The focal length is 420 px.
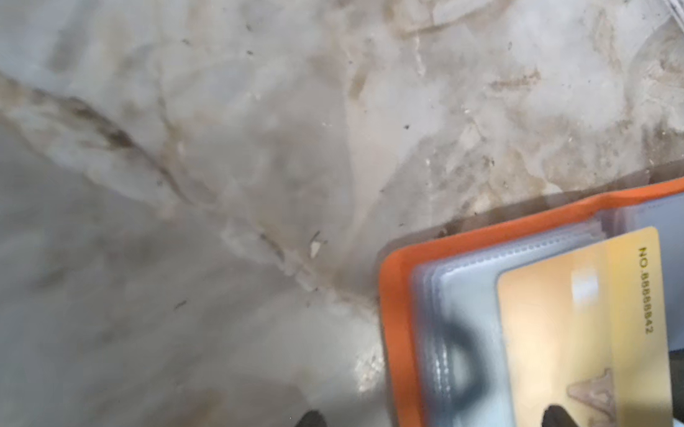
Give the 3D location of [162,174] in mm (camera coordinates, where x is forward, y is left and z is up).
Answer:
(91, 33, 7)

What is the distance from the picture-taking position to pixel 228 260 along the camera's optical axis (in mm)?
96

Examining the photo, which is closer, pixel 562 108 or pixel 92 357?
pixel 92 357

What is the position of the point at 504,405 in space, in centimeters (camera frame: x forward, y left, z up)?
(10.4, -4.2, -4.7)

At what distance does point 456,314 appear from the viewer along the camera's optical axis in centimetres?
10.0

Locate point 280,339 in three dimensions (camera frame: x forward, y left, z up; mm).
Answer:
(100, 12, -26)

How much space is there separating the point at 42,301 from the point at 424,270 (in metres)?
0.073

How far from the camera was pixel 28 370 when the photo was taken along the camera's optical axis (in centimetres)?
8.9

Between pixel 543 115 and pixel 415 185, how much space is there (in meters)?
0.047

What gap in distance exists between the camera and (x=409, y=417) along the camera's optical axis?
10.7 centimetres

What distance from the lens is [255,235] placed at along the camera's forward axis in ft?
0.317

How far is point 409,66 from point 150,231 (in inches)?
2.59

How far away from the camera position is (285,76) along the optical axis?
3.76 inches

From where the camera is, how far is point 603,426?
109 millimetres

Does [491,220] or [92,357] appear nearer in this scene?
[92,357]

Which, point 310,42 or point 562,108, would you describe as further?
point 562,108

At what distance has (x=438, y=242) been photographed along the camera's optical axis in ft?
0.349

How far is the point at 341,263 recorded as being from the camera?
102 mm

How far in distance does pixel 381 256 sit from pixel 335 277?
12 mm

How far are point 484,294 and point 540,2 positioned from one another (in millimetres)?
81

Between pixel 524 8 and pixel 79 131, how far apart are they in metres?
0.108
